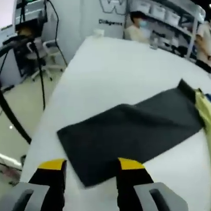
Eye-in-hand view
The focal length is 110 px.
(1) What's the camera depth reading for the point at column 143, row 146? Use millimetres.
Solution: 151
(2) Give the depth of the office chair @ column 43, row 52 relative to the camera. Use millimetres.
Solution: 1330
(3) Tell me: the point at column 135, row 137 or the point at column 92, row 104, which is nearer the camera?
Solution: point at column 135, row 137
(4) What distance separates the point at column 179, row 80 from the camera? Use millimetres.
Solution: 374
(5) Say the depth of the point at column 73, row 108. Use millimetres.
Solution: 196
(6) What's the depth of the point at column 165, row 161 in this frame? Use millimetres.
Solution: 138
